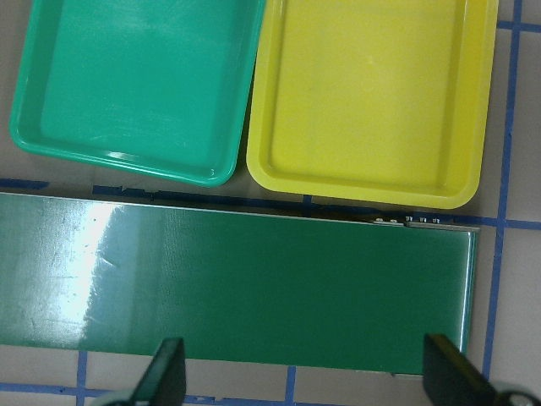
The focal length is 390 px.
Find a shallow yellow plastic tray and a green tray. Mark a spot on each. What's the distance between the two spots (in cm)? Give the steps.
Shallow yellow plastic tray: pixel (370, 101), depth ≈ 45.9 cm
Green tray: pixel (132, 85), depth ≈ 44.8 cm
Gap across the image ≈ 27.5 cm
Depth gap = 45.9 − 44.8 = 1.1 cm
Total distance = √(gap across the image² + depth gap²) = √(27.5² + 1.1²) = 27.5 cm
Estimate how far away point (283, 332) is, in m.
0.394
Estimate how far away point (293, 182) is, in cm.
43.2
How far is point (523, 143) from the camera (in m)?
0.467
